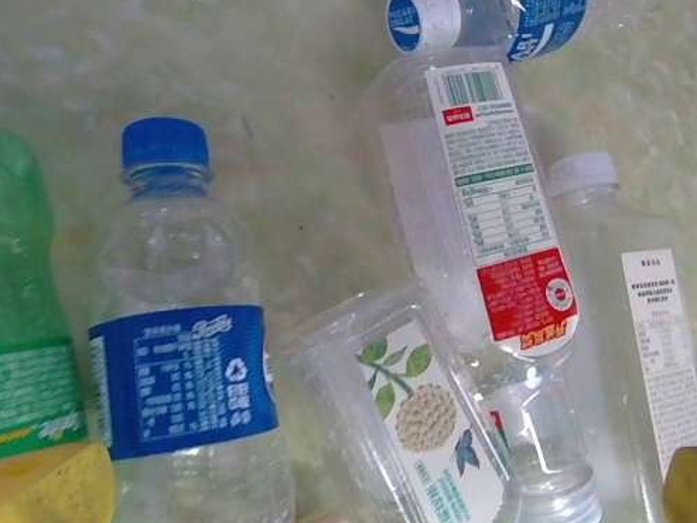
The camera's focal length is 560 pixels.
If the arm picks up the red-and-white label located at (501, 209) and sets it down on the blue-capped bottle located at (190, 252), is its sideways motion in the image rightward?
No

Is the blue-capped bottle located at (190, 252) neither right of the centre nor in the exact middle of the photo?
Yes

Would the test x > width / 2 evaluate to true for the red-and-white label located at (501, 209)?
Yes

